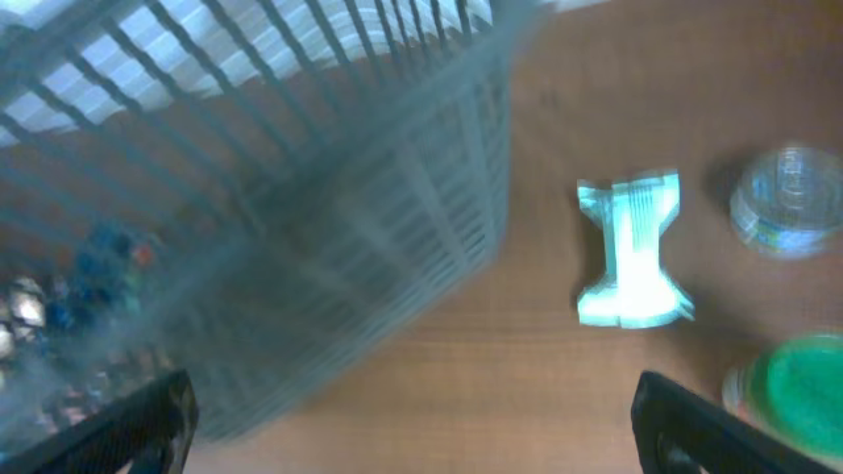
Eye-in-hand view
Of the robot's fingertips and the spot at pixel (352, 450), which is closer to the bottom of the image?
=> The spot at pixel (352, 450)
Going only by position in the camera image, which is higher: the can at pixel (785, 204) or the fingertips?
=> The can at pixel (785, 204)
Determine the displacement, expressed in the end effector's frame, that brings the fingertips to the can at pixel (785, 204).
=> 285 millimetres to the right / 44 millimetres down / 240 millimetres forward
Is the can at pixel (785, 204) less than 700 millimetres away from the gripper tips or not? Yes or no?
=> Yes
